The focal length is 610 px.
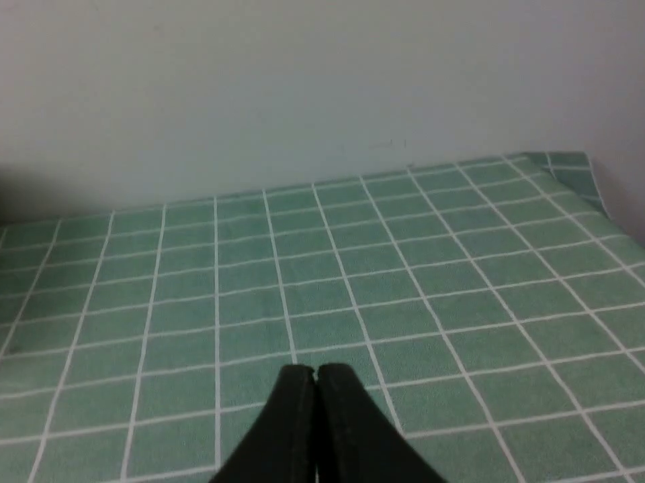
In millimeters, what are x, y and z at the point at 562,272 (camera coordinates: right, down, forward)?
(172, 22, 446)

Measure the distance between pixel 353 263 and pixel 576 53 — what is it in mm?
318

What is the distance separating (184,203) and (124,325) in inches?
7.85

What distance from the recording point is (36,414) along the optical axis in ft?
1.18

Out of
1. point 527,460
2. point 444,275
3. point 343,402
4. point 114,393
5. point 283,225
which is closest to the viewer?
point 343,402

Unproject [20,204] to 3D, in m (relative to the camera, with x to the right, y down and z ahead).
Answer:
(-0.297, -0.036, 0.591)

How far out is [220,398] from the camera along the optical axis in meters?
0.36

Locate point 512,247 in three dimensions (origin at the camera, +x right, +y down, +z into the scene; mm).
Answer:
(147, 5, 479)

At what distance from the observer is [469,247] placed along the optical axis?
0.49 meters

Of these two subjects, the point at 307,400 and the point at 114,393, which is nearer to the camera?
the point at 307,400

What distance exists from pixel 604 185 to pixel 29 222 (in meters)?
0.60

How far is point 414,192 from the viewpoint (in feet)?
1.91

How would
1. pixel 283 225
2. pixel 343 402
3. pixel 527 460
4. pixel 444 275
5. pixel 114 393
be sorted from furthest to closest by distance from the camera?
pixel 283 225, pixel 444 275, pixel 114 393, pixel 527 460, pixel 343 402

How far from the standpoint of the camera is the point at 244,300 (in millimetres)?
449

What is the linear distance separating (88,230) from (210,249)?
5.53 inches

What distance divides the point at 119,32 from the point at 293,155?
0.19 meters

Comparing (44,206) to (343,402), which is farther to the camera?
(44,206)

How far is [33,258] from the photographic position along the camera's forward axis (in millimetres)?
535

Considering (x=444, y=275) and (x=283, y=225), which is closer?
(x=444, y=275)

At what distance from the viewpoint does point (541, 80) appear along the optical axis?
0.61 metres

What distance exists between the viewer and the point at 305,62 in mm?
562

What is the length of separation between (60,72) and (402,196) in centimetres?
32.7

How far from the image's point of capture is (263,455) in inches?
3.21
